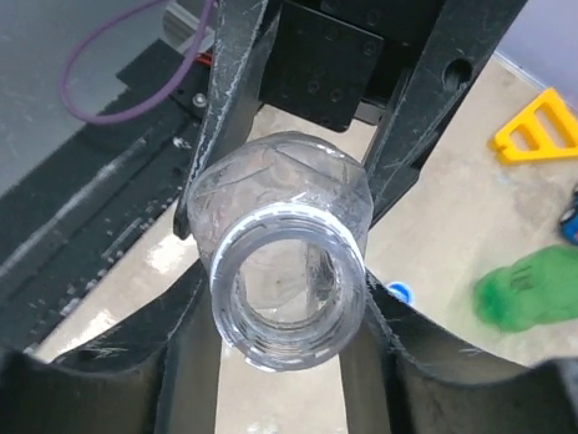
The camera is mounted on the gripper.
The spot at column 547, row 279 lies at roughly 38.9 cm from the camera.
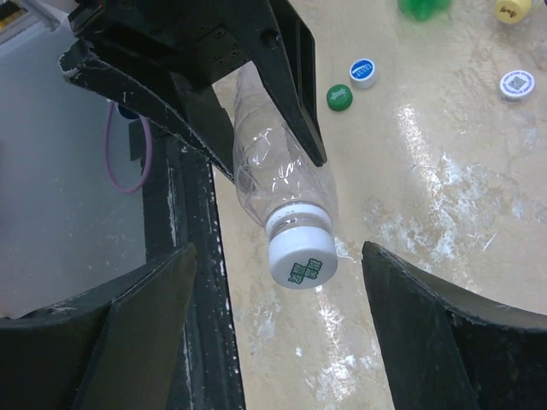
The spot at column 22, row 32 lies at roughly 69.7 cm from the camera.
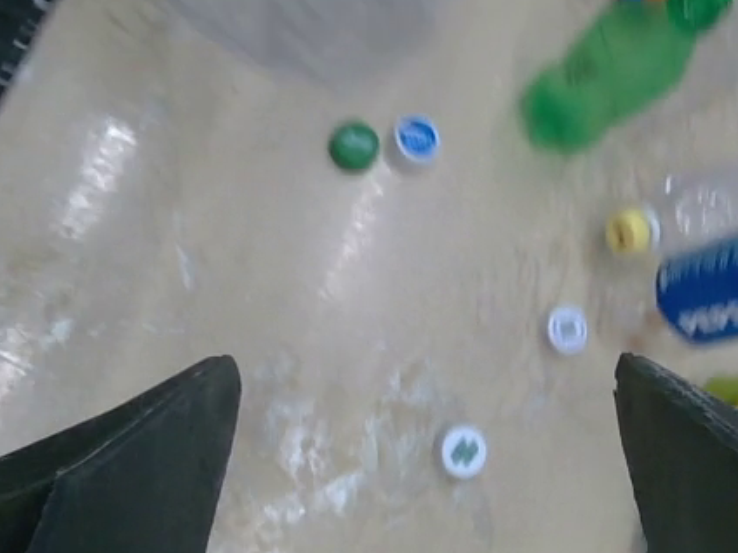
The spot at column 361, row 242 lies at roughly 41.8 cm from the camera.
